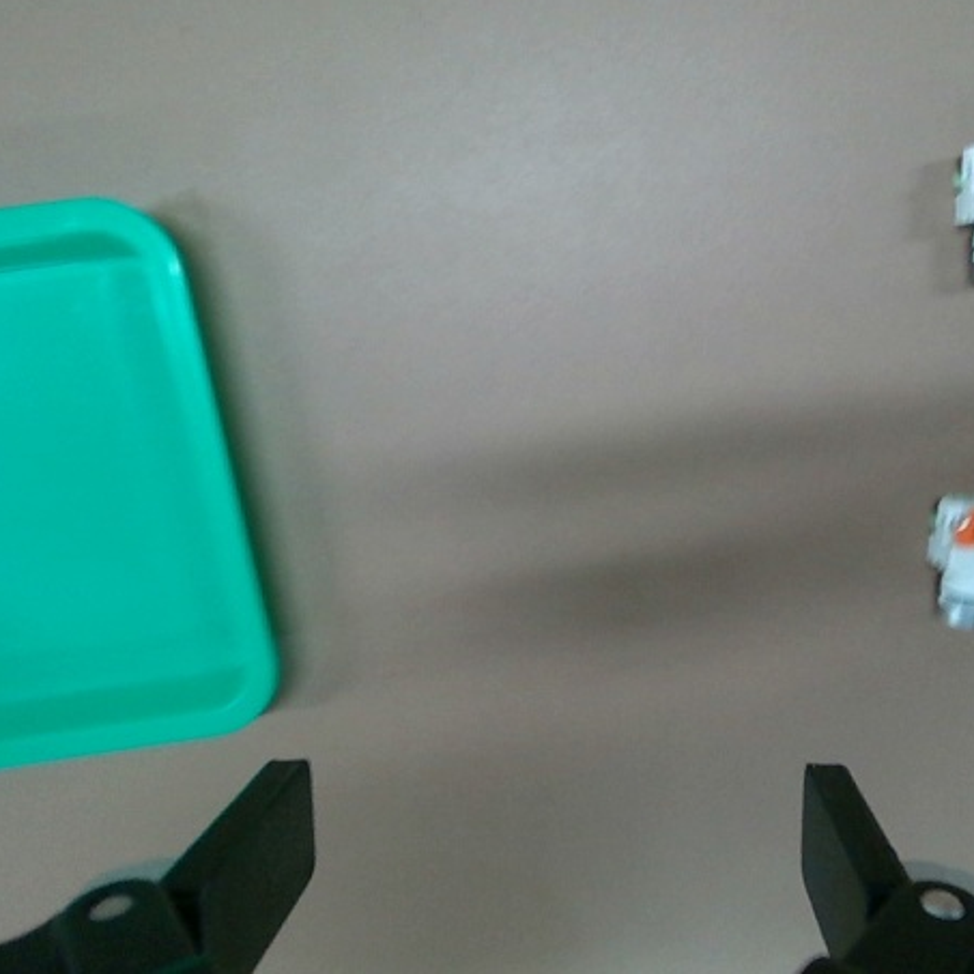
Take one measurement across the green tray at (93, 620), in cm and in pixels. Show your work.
Real span ≈ 26.6 cm
Edges: (32, 204), (102, 750)
Span in the image = √((102 − 32)² + (750 − 204)²) = 550 px
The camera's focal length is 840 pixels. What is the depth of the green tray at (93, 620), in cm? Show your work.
Depth = focal length × real span ÷ span in the image = 840 × 26.6 ÷ 550 = 40.6 cm
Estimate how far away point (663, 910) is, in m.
0.481
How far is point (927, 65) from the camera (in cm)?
39.8
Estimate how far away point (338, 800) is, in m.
0.461
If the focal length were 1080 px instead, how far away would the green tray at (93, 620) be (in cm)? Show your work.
Depth = focal length × real span ÷ span in the image = 1080 × 26.6 ÷ 550 = 52.2 cm
